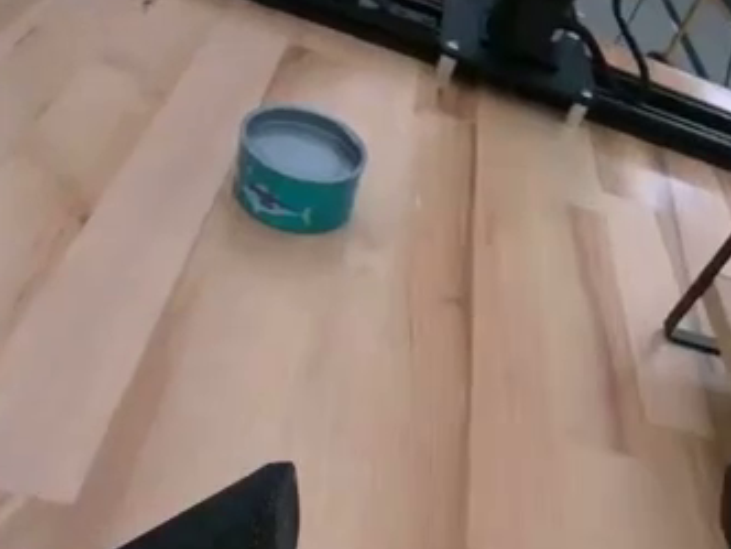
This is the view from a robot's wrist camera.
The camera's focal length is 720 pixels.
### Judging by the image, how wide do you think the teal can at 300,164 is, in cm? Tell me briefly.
The real-world width of the teal can at 300,164 is close to 5.8 cm.

